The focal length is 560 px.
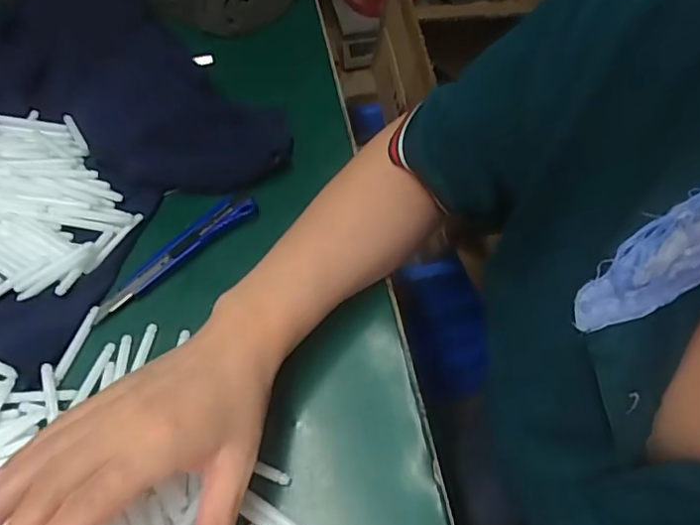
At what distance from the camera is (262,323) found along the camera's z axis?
0.320 m

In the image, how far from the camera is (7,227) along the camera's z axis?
41.2 centimetres

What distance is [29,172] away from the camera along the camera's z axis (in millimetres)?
428

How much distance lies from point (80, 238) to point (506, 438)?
1.068 ft

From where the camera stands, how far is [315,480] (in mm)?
331

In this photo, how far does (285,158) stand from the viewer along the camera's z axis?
0.451 m

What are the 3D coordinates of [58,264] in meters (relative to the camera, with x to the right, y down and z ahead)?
(-0.202, 0.001, 0.405)

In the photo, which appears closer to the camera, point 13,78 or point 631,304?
point 631,304

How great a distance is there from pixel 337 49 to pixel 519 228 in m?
1.165

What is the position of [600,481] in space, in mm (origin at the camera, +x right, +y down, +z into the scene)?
(117, 102, 259)

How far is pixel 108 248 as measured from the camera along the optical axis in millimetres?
420

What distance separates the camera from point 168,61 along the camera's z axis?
0.499m

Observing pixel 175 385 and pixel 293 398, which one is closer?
pixel 175 385

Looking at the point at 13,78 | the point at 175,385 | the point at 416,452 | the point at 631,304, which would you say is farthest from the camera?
the point at 13,78

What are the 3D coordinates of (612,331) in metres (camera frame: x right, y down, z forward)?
(0.103, 0.027, 0.215)

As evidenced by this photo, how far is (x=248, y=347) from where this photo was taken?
310 mm

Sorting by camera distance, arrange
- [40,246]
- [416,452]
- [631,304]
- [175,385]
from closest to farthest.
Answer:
[631,304] → [175,385] → [416,452] → [40,246]

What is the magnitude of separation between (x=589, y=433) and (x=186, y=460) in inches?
7.46

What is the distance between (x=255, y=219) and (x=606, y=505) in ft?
0.962

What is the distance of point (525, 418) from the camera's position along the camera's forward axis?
291 millimetres

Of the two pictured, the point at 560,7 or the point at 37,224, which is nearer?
the point at 560,7

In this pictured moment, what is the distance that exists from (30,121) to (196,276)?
0.665 ft

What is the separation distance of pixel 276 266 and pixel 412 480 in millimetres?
148
